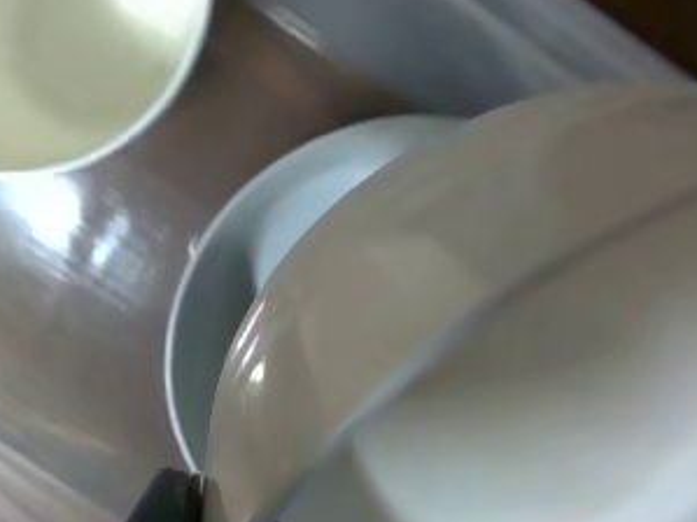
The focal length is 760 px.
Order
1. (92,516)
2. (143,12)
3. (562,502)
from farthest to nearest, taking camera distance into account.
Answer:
(92,516) → (143,12) → (562,502)

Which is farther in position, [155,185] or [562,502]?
[155,185]

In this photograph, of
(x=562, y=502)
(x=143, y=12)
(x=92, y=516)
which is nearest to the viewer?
(x=562, y=502)

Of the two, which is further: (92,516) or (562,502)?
(92,516)

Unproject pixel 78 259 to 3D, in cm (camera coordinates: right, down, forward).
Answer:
(-8.1, 0.0, 21.8)

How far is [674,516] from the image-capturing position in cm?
14.2

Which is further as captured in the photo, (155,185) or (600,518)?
(155,185)

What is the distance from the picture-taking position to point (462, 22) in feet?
0.74

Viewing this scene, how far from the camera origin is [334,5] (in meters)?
0.22

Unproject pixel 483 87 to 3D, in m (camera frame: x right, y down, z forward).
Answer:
(0.038, -0.050, 0.230)

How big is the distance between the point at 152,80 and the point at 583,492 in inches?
5.91

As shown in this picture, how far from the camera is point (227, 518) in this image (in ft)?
0.25

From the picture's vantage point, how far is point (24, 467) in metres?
0.23

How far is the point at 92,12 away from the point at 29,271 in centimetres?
7.9

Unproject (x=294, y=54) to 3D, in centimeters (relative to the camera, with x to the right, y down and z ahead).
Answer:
(-1.6, -5.9, 21.9)

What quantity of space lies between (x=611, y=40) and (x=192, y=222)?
131 millimetres

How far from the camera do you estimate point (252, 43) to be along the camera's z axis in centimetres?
21.6

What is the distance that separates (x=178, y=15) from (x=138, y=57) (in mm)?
16

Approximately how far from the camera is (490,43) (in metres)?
0.23

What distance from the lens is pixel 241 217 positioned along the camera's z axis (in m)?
0.21

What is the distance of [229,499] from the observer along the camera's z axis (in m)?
0.08

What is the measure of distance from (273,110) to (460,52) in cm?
5.6

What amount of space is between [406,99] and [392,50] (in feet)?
0.05
